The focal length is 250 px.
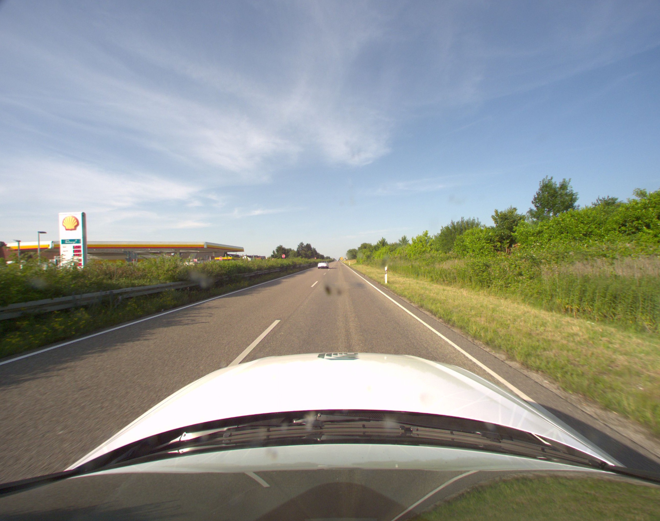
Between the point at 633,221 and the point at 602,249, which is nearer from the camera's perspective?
the point at 602,249

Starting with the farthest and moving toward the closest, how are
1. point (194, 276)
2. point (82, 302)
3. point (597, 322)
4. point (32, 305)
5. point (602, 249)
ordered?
point (602, 249)
point (194, 276)
point (597, 322)
point (82, 302)
point (32, 305)

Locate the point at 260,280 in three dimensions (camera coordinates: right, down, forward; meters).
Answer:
(-5.36, 1.55, 17.85)

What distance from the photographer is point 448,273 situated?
51.8 feet

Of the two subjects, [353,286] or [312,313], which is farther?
[353,286]

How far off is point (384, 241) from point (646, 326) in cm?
5309

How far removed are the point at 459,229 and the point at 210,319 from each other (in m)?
33.4

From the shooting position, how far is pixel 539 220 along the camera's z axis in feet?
73.8

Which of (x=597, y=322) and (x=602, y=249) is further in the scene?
(x=602, y=249)

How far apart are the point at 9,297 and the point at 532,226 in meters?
29.5

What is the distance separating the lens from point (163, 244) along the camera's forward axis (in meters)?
42.2

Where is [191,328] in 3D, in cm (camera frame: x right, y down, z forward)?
(-334, 160, 579)

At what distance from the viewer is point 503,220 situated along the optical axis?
27.1 meters

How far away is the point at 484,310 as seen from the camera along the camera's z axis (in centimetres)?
696

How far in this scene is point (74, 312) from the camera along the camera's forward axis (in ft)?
19.5

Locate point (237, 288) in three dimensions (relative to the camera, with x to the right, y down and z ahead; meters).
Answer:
(-5.31, 1.60, 13.53)

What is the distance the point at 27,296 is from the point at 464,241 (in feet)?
111

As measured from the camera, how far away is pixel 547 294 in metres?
8.48

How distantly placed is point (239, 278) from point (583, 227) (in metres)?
24.2

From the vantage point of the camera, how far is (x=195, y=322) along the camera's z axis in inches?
249

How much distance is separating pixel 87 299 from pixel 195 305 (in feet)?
9.50

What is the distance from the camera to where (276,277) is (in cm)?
2251

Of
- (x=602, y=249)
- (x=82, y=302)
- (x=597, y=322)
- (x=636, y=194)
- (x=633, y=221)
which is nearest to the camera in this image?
(x=82, y=302)
